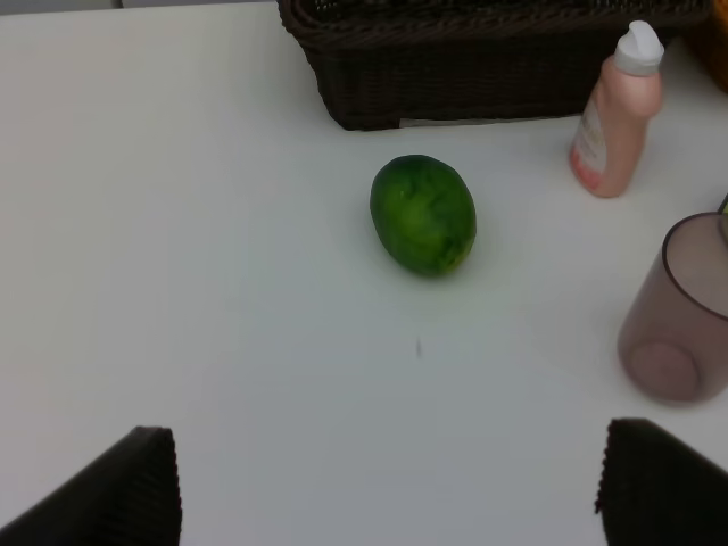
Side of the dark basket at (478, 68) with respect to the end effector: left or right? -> Right.
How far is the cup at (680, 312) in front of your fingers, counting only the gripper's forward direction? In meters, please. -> 0.199 meters.
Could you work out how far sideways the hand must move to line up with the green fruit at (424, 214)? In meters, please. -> Right 0.032 meters.
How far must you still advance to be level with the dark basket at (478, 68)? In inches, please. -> 15.8 inches.
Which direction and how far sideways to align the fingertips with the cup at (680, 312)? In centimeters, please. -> Right 14.7 centimeters.
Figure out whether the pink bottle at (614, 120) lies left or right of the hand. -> Right.
